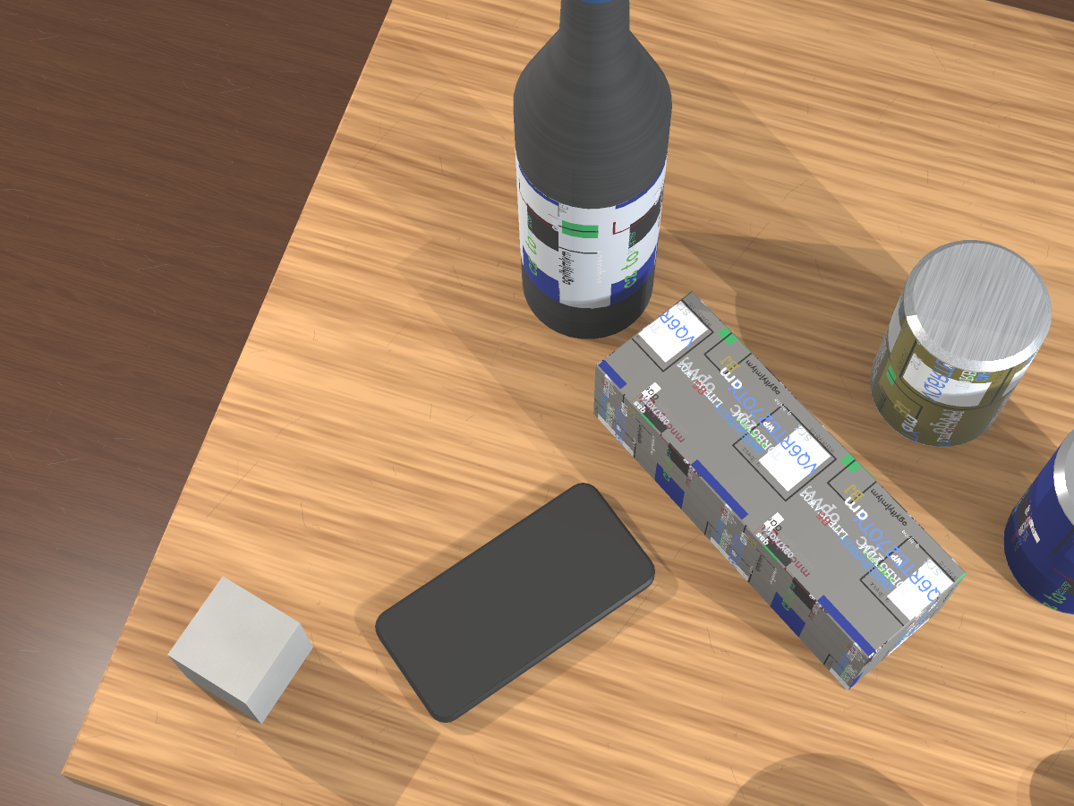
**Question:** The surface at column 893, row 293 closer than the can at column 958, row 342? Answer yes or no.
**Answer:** no

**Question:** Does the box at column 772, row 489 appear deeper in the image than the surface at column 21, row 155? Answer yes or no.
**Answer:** no

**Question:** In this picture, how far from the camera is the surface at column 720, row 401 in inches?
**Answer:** 34.4 inches

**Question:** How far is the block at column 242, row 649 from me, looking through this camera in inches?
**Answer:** 33.4 inches

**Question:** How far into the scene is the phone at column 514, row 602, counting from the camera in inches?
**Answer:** 35.3 inches

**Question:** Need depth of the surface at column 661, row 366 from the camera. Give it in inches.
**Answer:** 34.8 inches

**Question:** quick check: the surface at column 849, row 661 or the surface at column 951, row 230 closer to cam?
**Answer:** the surface at column 849, row 661

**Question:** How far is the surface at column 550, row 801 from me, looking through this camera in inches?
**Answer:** 34.0 inches

